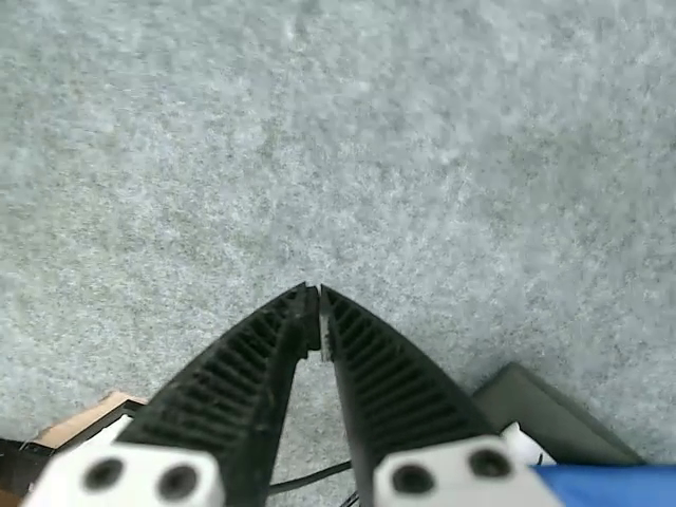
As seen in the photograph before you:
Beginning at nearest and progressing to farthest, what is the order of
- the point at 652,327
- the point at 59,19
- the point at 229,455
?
the point at 229,455 → the point at 59,19 → the point at 652,327

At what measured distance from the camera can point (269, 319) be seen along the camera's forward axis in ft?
0.394

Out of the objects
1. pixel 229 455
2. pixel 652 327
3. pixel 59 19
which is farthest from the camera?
pixel 652 327

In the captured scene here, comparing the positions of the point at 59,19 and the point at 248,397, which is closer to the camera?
the point at 248,397

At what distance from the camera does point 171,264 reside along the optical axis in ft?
0.747

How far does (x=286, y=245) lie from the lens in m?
0.223

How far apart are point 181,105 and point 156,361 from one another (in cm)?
13.1

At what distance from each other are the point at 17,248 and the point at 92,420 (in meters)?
0.103

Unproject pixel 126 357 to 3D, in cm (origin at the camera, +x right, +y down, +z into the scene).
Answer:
(-10.6, 5.7, 24.7)

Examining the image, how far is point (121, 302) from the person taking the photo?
0.235 metres

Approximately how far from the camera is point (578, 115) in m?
0.200

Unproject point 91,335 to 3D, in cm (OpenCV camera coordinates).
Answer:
(-12.1, 4.4, 24.2)

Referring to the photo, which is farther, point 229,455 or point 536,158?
point 536,158

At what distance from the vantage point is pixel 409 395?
0.093m

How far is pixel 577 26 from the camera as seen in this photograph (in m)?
0.188

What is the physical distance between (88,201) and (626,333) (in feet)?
0.876

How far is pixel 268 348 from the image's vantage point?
109 mm

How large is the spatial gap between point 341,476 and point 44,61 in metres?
0.255

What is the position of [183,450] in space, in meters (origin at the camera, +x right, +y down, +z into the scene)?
(-0.025, 0.034, 0.080)

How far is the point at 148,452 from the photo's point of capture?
78 millimetres

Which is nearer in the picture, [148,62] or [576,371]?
[148,62]

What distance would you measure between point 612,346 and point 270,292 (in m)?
0.175

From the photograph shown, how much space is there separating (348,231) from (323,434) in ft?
0.395
